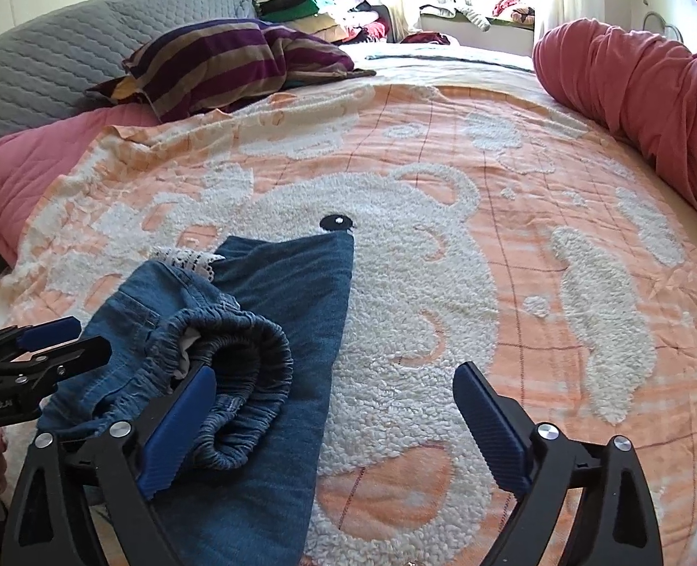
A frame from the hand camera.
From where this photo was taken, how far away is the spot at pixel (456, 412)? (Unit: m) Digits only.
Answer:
0.149
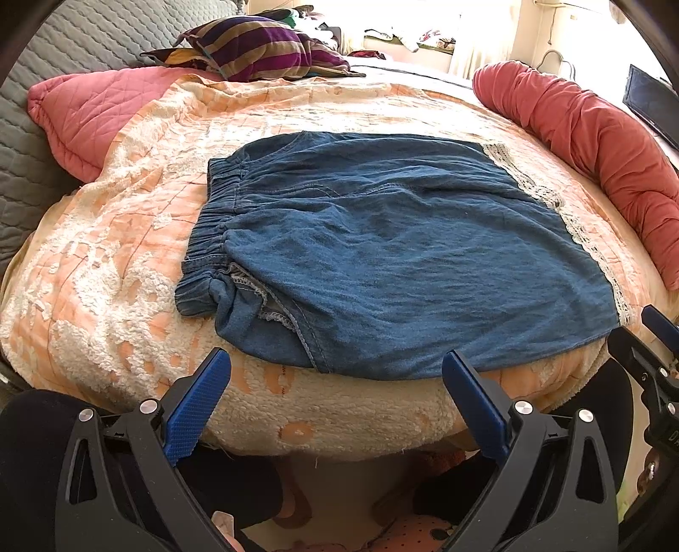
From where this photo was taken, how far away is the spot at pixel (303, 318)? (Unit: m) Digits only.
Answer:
0.145
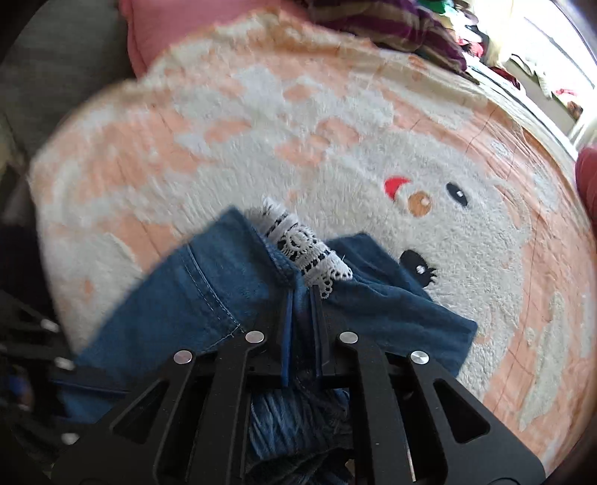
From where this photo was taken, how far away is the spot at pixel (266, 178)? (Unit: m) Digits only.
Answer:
0.197
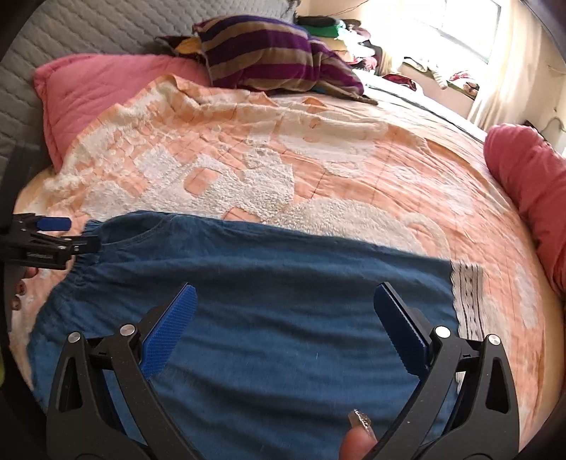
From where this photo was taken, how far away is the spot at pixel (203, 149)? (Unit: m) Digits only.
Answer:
0.341
